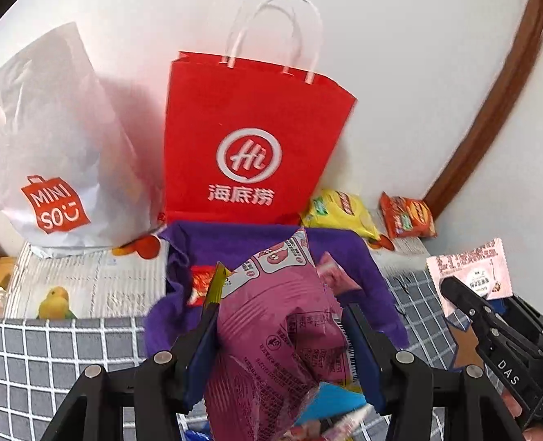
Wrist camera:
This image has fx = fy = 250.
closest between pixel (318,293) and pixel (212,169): pixel (318,293)
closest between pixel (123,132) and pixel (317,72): pixel (123,132)
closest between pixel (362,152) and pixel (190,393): pixel (190,393)
